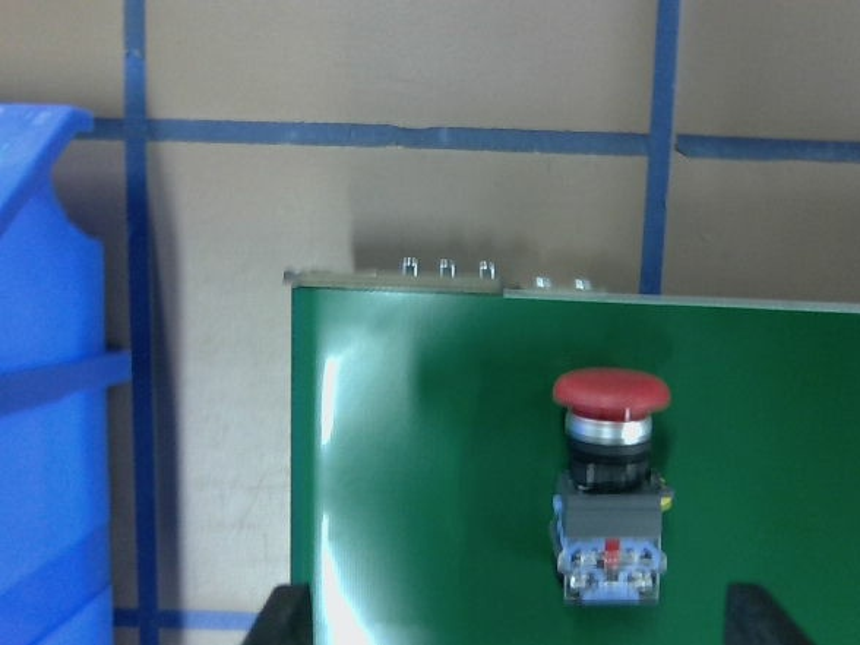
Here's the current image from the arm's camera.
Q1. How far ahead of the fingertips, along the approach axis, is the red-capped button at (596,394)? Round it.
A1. roughly 9 centimeters

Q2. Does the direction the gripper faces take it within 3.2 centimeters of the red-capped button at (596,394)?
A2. no

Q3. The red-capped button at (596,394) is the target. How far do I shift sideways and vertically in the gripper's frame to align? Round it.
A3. 3 centimeters right and 3 centimeters up

